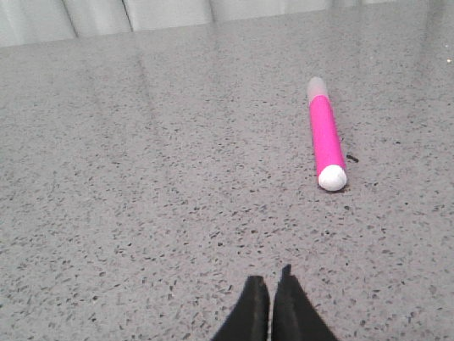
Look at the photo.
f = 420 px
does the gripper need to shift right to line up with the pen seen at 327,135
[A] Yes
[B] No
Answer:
A
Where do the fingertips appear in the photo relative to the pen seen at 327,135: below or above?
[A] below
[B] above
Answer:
A
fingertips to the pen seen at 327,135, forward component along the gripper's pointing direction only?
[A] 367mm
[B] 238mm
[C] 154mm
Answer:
C
